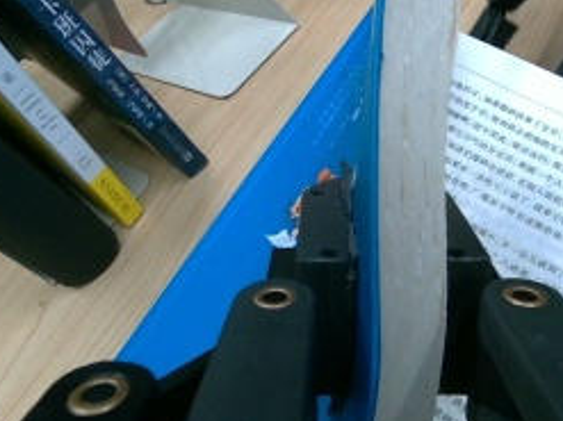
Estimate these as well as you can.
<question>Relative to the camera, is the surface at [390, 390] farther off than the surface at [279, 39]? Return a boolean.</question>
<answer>false</answer>
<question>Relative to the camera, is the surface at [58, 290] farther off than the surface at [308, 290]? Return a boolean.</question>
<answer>true</answer>
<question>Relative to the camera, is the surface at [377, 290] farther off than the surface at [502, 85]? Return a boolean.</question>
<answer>false</answer>
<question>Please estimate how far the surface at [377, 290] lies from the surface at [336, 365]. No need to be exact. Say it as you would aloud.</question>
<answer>two centimetres</answer>
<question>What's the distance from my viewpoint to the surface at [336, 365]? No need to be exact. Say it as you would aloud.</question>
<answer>eight centimetres</answer>
